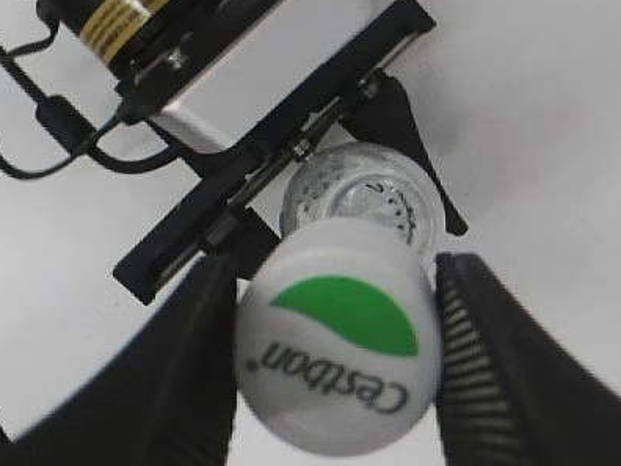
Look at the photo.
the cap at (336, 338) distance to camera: 0.108 metres.
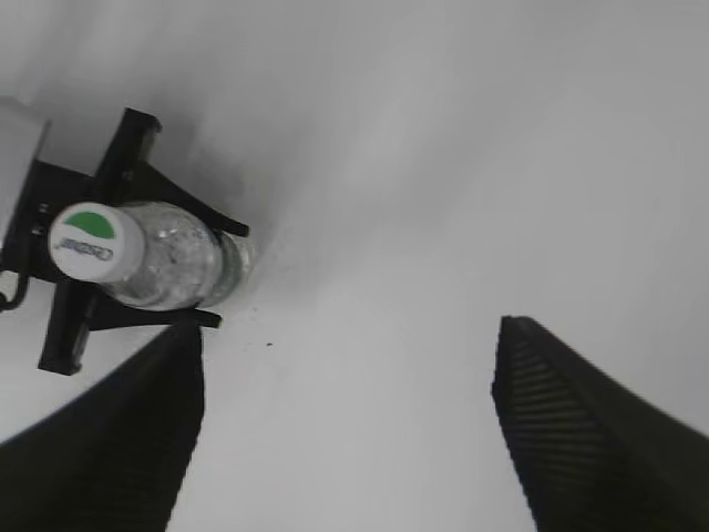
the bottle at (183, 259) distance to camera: 0.267 metres.
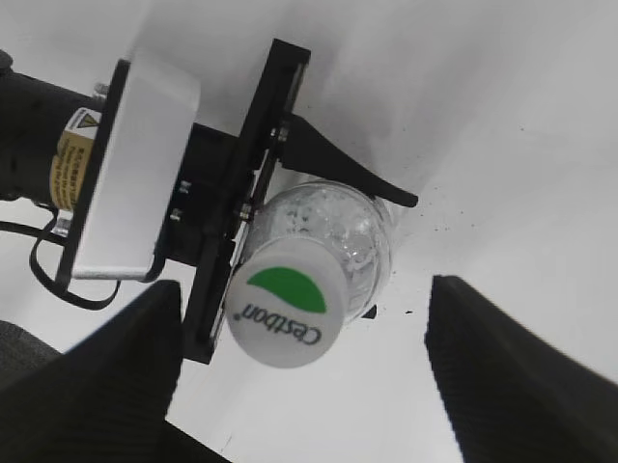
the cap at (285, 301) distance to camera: 0.120 metres.
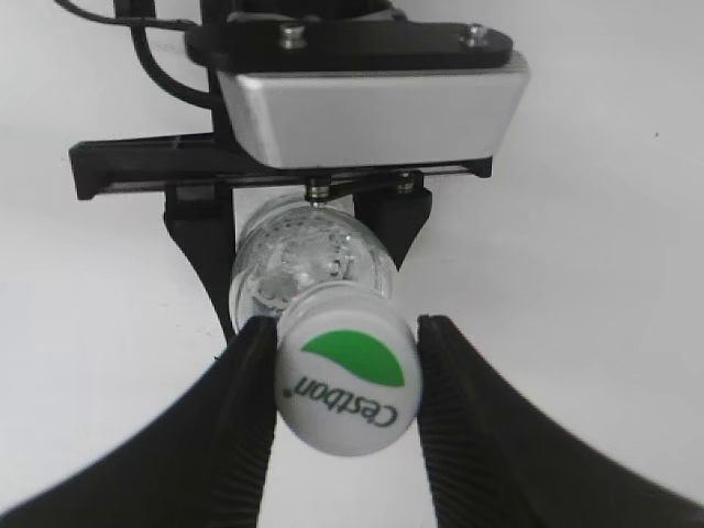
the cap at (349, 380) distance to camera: 0.106 metres.
